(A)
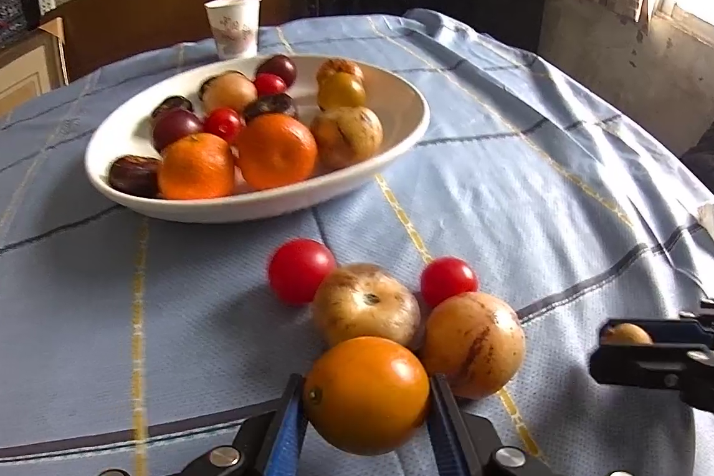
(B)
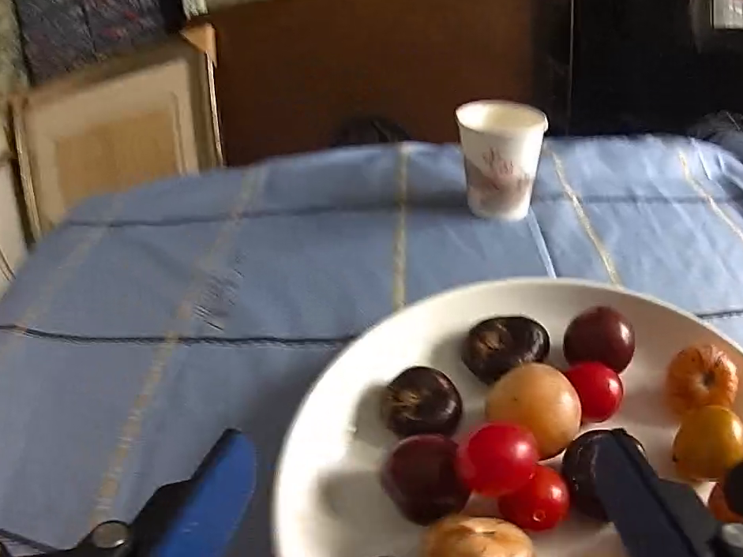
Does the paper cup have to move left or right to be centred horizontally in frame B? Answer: left
